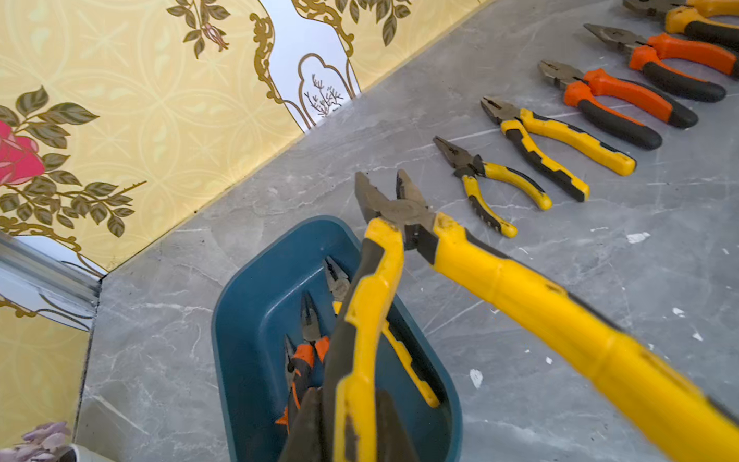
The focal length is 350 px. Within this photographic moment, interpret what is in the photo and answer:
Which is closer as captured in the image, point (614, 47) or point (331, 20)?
point (614, 47)

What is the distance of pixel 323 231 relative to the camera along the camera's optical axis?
1.195ft

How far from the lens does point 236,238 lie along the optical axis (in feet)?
1.634

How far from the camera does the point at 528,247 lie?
32.9cm

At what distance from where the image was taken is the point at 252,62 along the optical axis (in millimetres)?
499

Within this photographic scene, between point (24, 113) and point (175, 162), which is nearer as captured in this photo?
point (24, 113)

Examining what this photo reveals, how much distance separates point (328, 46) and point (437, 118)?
215 millimetres

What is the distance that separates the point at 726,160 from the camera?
0.306m

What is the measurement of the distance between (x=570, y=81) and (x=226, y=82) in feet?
1.475

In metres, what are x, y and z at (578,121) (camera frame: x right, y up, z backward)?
(0.216, 0.108, -0.379)

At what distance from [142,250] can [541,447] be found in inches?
25.43

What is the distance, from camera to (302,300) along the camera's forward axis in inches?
15.00

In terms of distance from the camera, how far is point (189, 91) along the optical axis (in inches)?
19.02

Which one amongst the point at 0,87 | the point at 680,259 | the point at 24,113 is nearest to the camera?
the point at 680,259

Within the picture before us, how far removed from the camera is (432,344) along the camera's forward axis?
1.038 feet

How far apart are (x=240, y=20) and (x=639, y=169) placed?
1.613 ft

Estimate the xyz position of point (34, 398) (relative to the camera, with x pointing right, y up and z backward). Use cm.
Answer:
(-46.1, -21.4, -45.4)
